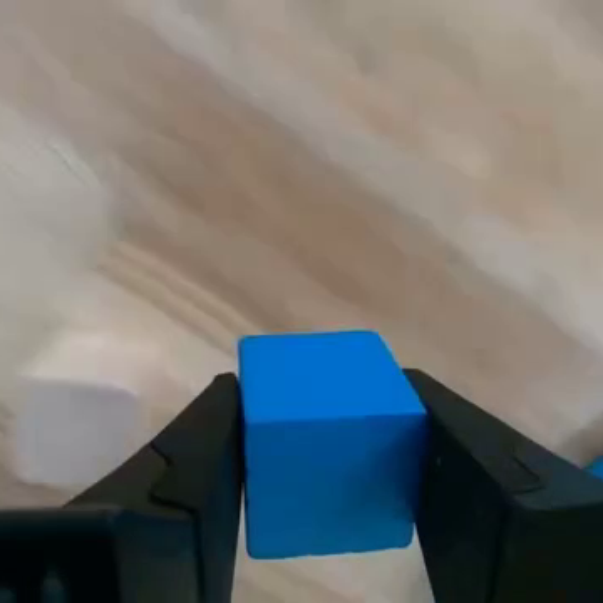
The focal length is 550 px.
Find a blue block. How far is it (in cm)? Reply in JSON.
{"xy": [334, 411], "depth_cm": 8.5}
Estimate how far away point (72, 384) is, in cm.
13.0
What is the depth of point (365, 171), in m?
0.147
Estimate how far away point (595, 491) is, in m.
0.061
